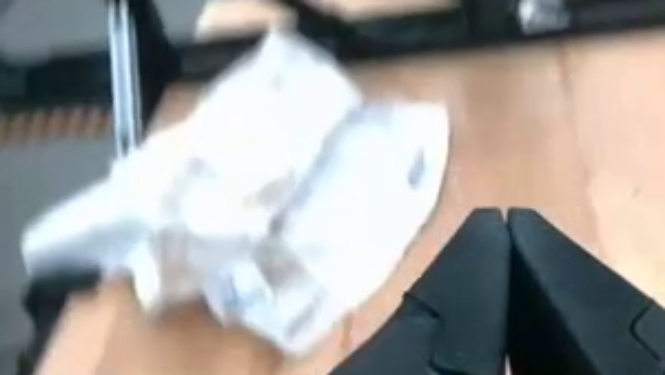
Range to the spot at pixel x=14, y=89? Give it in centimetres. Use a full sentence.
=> Measured from the camera, the spot at pixel x=14, y=89 is 85.1 centimetres away.
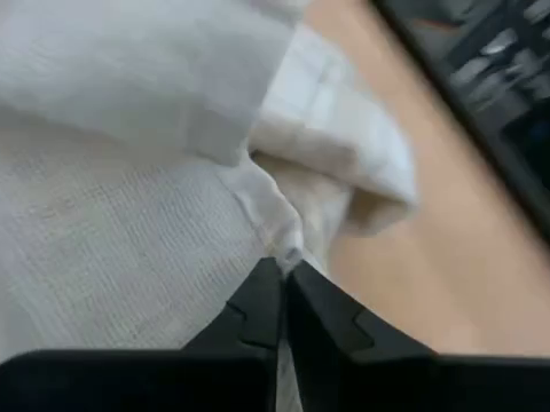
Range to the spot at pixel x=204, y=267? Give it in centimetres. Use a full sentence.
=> Measured from the camera, the spot at pixel x=204, y=267 is 12.6 centimetres away.
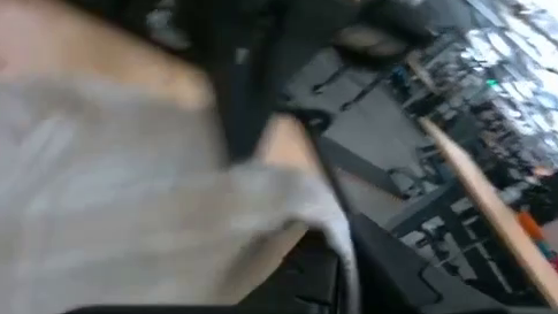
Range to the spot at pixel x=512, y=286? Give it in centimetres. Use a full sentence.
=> Measured from the camera, the spot at pixel x=512, y=286 is 218.5 centimetres away.
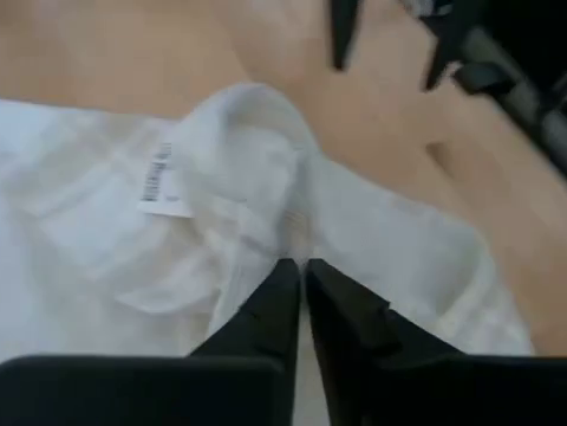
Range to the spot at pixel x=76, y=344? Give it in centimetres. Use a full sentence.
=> Measured from the camera, the spot at pixel x=76, y=344 is 15.4 centimetres away.
